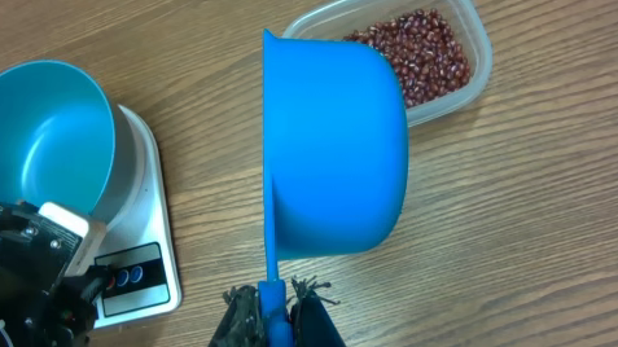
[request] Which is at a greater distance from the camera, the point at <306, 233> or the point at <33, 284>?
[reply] the point at <33, 284>
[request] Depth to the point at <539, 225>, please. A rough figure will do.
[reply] approx. 35 cm
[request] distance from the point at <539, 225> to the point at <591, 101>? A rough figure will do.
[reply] approx. 12 cm
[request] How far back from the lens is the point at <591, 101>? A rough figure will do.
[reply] approx. 37 cm
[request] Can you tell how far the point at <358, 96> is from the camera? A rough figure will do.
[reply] approx. 11 cm
